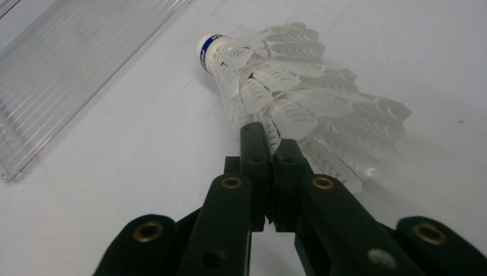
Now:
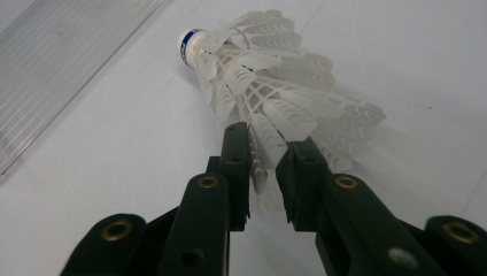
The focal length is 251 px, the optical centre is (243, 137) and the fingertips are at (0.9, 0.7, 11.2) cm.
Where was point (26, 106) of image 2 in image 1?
[45, 105]
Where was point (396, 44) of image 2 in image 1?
[423, 52]
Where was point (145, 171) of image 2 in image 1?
[160, 175]
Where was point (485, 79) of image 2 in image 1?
out of view
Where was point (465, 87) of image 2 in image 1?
out of view
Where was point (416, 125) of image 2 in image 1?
[445, 139]
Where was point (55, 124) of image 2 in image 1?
[72, 124]
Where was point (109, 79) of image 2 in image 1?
[127, 81]
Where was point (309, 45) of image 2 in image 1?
[332, 52]
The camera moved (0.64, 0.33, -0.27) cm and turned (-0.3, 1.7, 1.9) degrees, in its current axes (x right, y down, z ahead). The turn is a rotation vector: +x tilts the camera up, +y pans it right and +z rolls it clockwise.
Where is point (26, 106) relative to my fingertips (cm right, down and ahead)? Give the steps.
Same point in image 1: (45, 105)
Lens distortion: small
With the camera's turn undone = (45, 105) rotated by (0.3, -1.7, -1.9) degrees = (31, 110)
Shift in x = 31 − 26 = 5 px, too small to triangulate
Estimated depth ≈ 20.9 cm
Right of the camera ≈ -18.2 cm
Down from the camera ≈ -2.7 cm
From the fingertips = (right, down, depth) − fingertips = (-18.2, -2.7, 20.9) − (0.9, 0.7, 11.2) = (-19.1, -3.4, 9.7) cm
Would closing now pinch that exact spot? no
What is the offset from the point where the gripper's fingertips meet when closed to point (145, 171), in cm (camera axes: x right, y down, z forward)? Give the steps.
Same point in image 1: (160, 175)
Lens distortion: small
With the camera's turn undone = (160, 175) rotated by (0.3, -1.7, -1.9) degrees = (153, 177)
Shift in x = 153 − 145 = 8 px, too small to triangulate
Estimated depth ≈ 15.8 cm
Right of the camera = (x − centre x) × depth / focal length = (145 − 243) × 15.8 / 251 = -6.2 cm
Down from the camera = (y − centre y) × depth / focal length = (171 − 137) × 15.8 / 251 = 2.1 cm
From the fingertips = (right, down, depth) − fingertips = (-6.2, 2.1, 15.8) − (0.9, 0.7, 11.2) = (-7.1, 1.4, 4.6) cm
Would closing now pinch that exact spot? no
